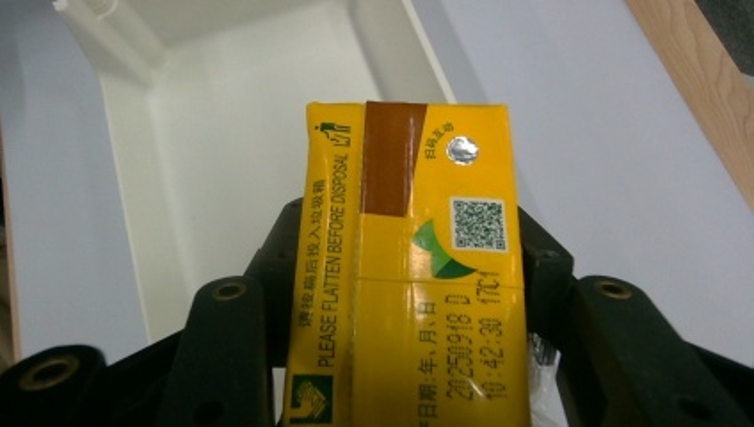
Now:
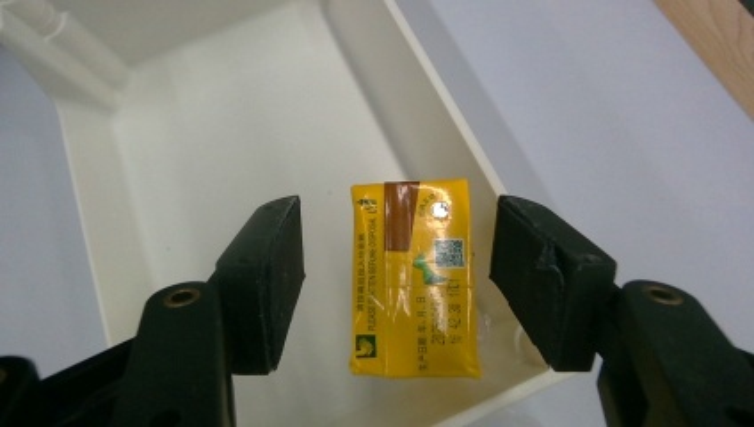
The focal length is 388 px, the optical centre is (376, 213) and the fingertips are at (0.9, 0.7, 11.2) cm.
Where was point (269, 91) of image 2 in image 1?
[294, 83]
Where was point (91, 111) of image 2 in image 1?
[130, 85]
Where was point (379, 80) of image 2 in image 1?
[395, 83]
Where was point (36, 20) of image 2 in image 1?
[93, 0]
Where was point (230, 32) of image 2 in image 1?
[261, 24]
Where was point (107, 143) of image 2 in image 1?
[143, 116]
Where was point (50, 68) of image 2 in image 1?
[100, 44]
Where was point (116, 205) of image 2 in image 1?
[150, 175]
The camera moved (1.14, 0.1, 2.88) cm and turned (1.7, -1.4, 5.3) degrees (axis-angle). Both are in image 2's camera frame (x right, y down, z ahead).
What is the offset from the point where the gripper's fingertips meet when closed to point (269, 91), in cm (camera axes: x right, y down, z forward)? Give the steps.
In image 1: (294, 83)
Lens distortion: small
Without the rotation = (294, 83) rotated by (-1.7, 1.4, -5.3) degrees = (294, 104)
Parallax in x = 294 - 269 = 25 px
Pixels from centre = 294 - 376 = -82 px
Depth = (focal length × move right - pixels from centre × move ahead) / parallax = (388 × 1.14 - (-82) × 2.88) / 25 = (442.32 - (-236.16)) / 25 = 678.48 / 25 = 27.1 cm
Right of the camera = (x - centre x) × depth / focal length = (269 - 376) × 27.1 / 388 = -7.5 cm
Down from the camera = (y - centre y) × depth / focal length = (91 - 213) × 27.1 / 388 = -8.5 cm
From the fingertips = (right, down, depth) - fingertips = (-7.5, -8.5, 27.1) - (0.9, 0.7, 11.2) = (-8.4, -9.2, 15.9) cm
Between the fingers? no
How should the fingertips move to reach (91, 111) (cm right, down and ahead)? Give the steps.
In image 1: (130, 85)
Lens distortion: small
Without the rotation = (130, 85) rotated by (-1.7, 1.4, -5.3) degrees = (135, 122)
Parallax in x = 135 - 91 = 44 px
Pixels from centre = 135 - 376 = -241 px
Depth = (focal length × move right - pixels from centre × move ahead) / parallax = (388 × 1.14 - (-241) × 2.88) / 44 = (442.32 - (-694.08)) / 44 = 1136.4 / 44 = 25.8 cm
Right of the camera ≈ -19.1 cm
Down from the camera ≈ -6.9 cm
From the fingertips = (right, down, depth) - fingertips = (-19.1, -6.9, 25.8) - (0.9, 0.7, 11.2) = (-20.0, -7.6, 14.6) cm
Between the fingers? no
